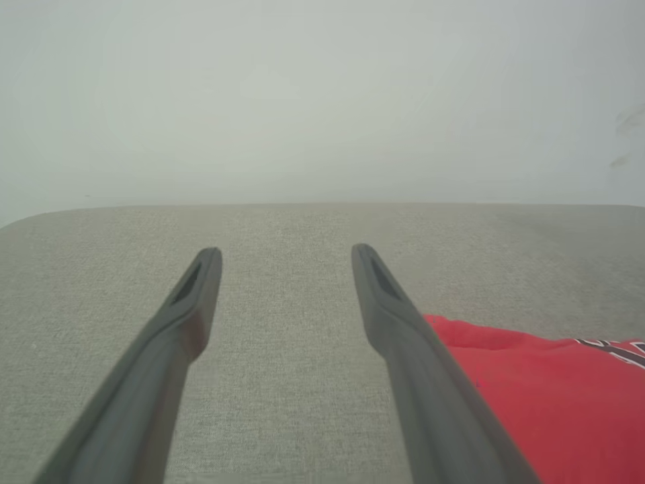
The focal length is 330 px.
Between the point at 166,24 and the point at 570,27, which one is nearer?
the point at 166,24

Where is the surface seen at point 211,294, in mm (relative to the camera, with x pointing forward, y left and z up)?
(88, 30, -14)

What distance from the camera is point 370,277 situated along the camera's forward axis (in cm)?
9.1

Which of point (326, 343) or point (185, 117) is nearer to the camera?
point (326, 343)

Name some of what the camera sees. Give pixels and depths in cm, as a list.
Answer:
- garment (546, 403): 20.9 cm

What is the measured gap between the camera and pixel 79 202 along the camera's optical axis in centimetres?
65.2

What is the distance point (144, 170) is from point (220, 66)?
0.254 m

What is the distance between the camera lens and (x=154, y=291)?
31.3cm

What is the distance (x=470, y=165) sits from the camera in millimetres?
691

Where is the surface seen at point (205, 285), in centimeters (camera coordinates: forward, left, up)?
(8.3, 3.0, -1.1)

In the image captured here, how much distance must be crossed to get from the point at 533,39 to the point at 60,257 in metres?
0.792

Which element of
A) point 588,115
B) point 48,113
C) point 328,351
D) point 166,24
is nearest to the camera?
point 328,351

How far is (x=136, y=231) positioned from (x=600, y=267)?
1.835 feet

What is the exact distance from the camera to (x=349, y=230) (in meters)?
0.425

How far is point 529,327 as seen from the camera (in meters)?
0.302

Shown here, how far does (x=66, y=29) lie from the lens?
0.481 meters

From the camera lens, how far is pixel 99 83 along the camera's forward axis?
1.739 feet

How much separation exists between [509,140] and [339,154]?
1.131 ft
